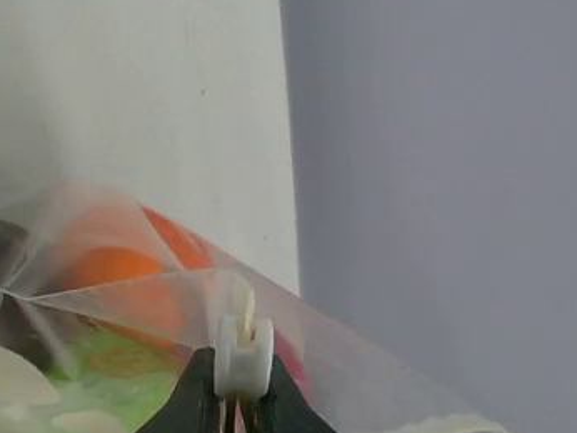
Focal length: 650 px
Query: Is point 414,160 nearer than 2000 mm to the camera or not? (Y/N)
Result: Y
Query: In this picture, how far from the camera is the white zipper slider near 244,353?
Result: around 12 cm
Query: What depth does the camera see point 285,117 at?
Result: around 64 cm
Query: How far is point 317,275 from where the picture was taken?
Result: around 79 cm
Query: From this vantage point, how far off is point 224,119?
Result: around 54 cm
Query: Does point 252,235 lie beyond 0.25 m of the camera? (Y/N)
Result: Y
